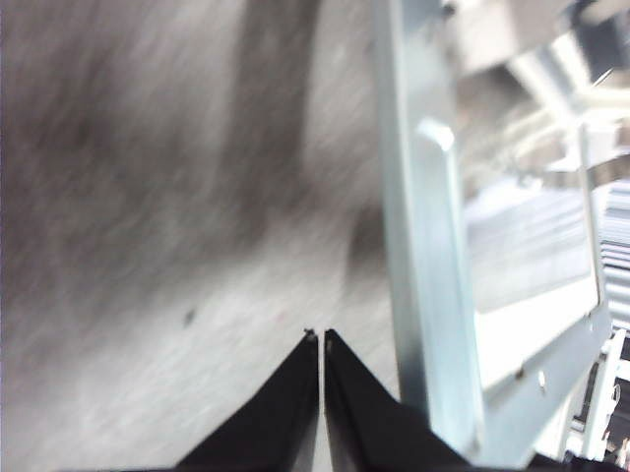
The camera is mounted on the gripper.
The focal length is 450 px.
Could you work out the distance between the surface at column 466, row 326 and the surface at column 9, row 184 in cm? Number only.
12.7
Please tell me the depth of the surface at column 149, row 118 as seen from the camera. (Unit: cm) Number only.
12.3
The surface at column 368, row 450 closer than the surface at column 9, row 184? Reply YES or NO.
YES
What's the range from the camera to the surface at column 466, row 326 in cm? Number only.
13.8
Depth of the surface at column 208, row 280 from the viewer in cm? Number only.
14.5
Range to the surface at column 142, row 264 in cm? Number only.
12.7
